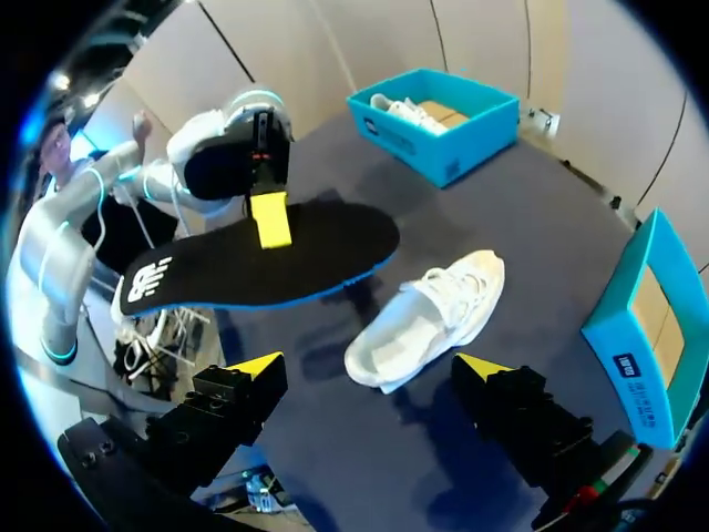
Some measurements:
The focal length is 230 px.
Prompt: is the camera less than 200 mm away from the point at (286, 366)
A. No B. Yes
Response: A

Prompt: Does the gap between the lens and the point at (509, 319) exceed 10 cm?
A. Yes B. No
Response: A

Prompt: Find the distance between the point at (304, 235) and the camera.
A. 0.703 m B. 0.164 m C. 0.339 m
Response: B

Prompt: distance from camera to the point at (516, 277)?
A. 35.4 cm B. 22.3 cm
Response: A

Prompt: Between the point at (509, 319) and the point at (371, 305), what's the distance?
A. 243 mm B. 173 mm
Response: A

